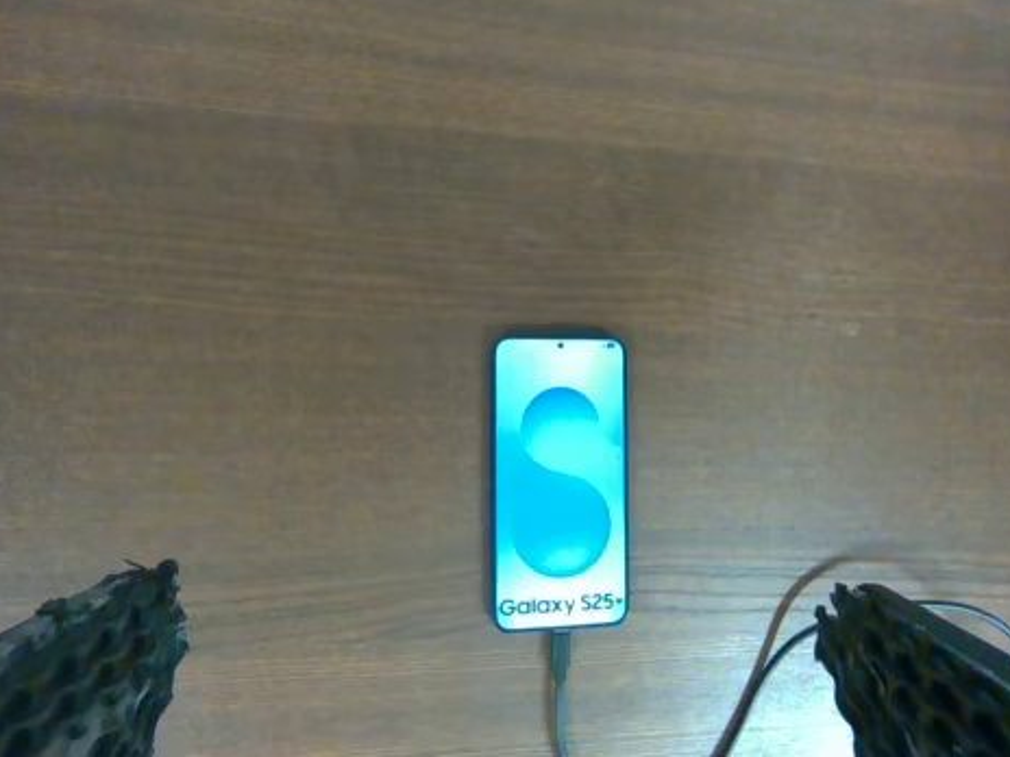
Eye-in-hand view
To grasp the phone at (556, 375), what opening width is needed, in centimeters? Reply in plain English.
Measured across, the phone at (556, 375) comes to 7.4 centimeters.
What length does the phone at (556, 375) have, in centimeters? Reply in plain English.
The longest visible dimension of the phone at (556, 375) is 15.7 centimeters.
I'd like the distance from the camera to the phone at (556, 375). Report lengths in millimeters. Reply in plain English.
The range from the camera to the phone at (556, 375) is 388 millimeters.
